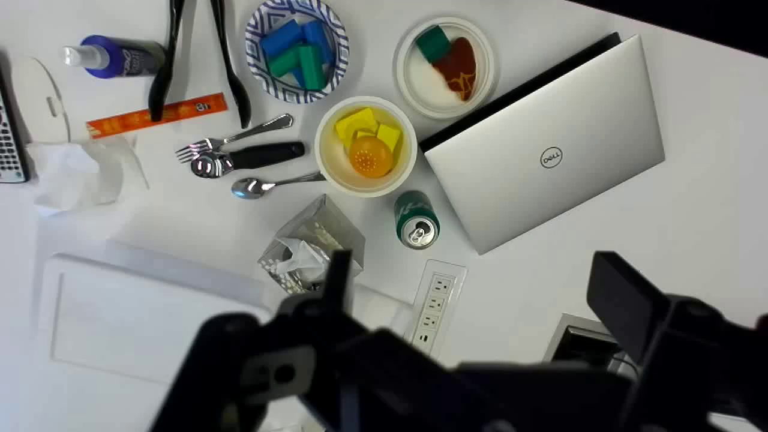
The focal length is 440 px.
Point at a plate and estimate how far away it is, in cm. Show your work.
Position in the image: (414, 90)
Edge pixels: (398, 89), (491, 45)
Apparent size = sqrt((491 - 398)**2 + (89 - 45)**2) = 103 px
Physical size ~ 15.4 cm
Depth = focal length * physical size / apparent size = 440 * 15.4 / 103 = 65.8 cm
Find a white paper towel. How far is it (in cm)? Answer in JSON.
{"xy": [81, 174], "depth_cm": 70.1}
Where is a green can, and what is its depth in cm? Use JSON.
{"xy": [416, 219], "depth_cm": 63.2}
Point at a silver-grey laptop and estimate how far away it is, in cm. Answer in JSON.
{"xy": [549, 150], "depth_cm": 68.2}
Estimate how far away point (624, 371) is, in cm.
87.6
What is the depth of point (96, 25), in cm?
64.8
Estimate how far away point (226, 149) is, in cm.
70.9
